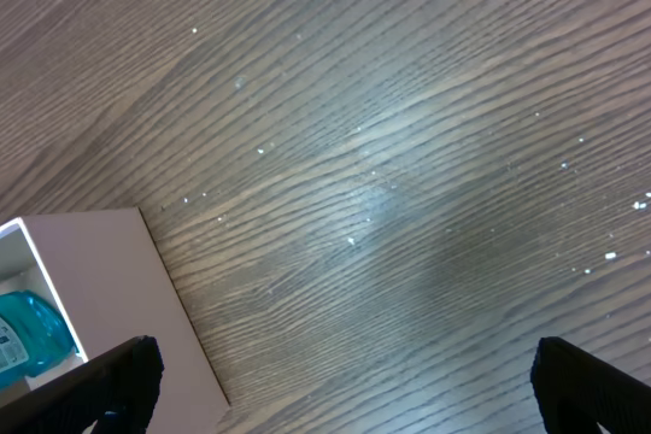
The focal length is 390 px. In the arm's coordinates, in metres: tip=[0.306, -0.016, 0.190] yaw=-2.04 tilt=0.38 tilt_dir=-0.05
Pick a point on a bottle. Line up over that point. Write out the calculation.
Bottle: pixel (16, 341)
Spot straight below the gripper: (385, 240)
Gap right in the picture ≈ -0.291 m
Gap up in the picture ≈ -0.087 m
Picture right, in the arm's axes = (cos(yaw), sin(yaw)) = (cos(-2.04), sin(-2.04)) = (-0.452, -0.892)
Picture up, in the arm's axes = (-sin(yaw), cos(yaw)) = (0.892, -0.452)
Move = gap right · picture right + gap up · picture up = -0.291 · (-0.452, -0.892) + (-0.087) · (0.892, -0.452) = (0.054, 0.299) m
Goal = tip + move = (0.306, -0.016) + (0.054, 0.299) = (0.360, 0.283) m
Length of the move = √(0.054² + 0.299²) = 0.304 m
Lined up to begin with (within 0.02 m)? 0.304 ≥ 0.02, so no
